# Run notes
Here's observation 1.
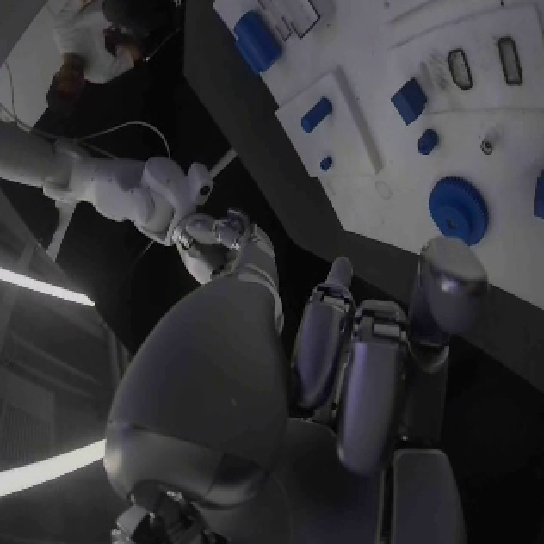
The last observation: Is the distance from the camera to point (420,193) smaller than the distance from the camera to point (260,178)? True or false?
True.

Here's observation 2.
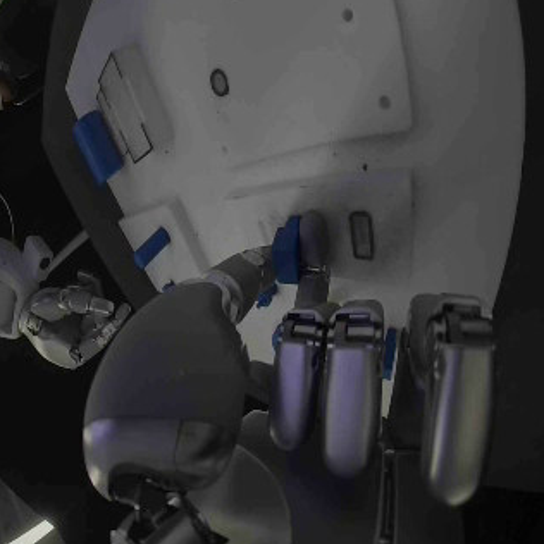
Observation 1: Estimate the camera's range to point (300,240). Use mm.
778

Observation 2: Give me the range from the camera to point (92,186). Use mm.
346

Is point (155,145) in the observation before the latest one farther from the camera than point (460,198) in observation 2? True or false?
True.

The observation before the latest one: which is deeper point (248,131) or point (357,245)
point (248,131)

